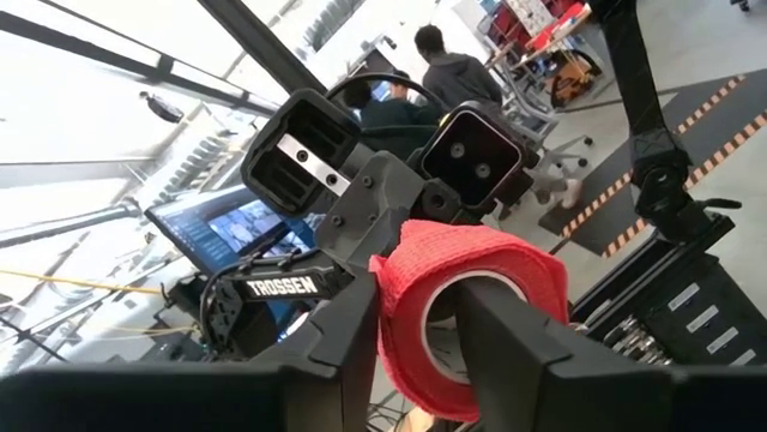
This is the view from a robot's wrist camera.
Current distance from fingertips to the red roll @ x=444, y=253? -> 1.5 cm in a straight line.
